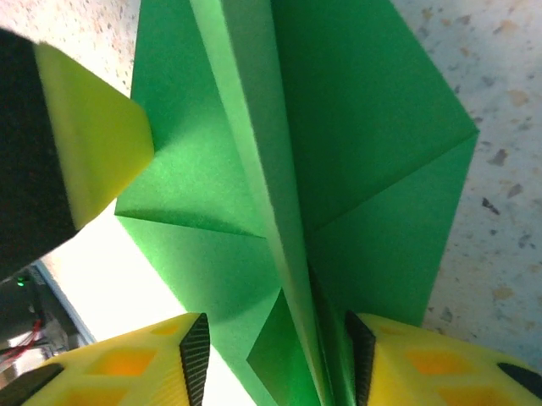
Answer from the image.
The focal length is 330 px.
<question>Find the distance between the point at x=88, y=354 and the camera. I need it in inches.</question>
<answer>2.6</answer>
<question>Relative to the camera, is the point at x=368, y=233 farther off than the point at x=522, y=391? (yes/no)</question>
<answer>Yes.</answer>
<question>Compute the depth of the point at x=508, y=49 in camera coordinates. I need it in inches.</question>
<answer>2.4</answer>
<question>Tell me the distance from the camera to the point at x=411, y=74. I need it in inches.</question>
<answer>2.9</answer>
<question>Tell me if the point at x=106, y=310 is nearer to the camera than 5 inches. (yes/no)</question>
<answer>No.</answer>
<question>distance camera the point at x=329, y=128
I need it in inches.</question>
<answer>3.4</answer>
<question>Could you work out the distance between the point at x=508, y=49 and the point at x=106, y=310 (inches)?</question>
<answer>10.7</answer>
